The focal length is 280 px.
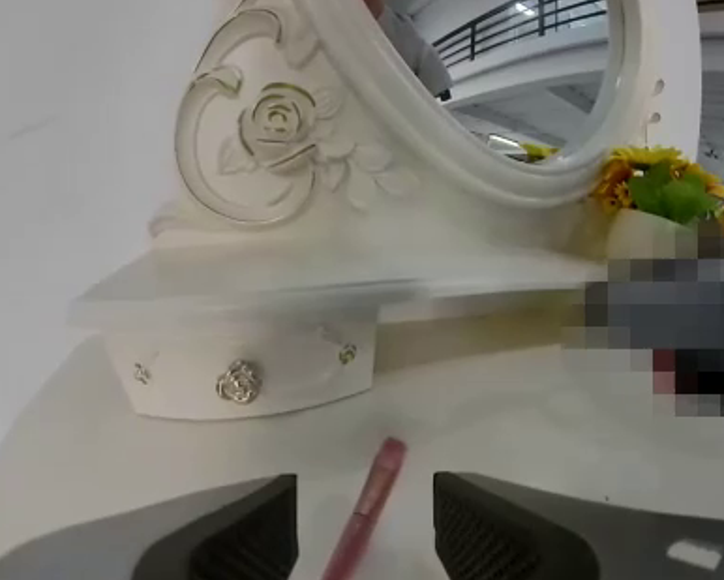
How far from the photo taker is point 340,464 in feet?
0.461

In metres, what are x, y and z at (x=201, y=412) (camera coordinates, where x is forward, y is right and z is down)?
(0.155, -0.103, 0.074)

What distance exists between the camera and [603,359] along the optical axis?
0.258 meters

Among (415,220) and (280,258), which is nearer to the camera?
(280,258)

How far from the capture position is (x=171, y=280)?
0.153m

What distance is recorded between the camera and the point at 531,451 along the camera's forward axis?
14.9cm

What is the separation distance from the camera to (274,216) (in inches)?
9.60

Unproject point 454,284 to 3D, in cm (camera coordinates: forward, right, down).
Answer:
(17.3, 5.8, -0.4)

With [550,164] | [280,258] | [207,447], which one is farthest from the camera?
[550,164]

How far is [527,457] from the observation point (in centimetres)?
14.5

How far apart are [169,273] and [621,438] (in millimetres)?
350

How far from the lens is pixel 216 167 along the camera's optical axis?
211 millimetres

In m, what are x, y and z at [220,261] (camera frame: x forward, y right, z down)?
(0.196, -0.102, -0.023)

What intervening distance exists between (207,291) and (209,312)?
12 millimetres

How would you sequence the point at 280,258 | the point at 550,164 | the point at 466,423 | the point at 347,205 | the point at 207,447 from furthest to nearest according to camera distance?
the point at 550,164
the point at 347,205
the point at 280,258
the point at 466,423
the point at 207,447

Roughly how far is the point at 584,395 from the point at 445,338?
0.472 ft

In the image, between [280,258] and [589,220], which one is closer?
[280,258]

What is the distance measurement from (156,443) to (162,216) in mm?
180

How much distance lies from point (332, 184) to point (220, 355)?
0.577ft

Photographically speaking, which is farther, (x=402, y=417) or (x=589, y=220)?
(x=589, y=220)

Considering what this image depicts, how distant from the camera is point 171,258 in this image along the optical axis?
0.673 feet

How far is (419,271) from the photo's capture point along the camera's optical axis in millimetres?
191

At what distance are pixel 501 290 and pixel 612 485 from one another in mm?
154
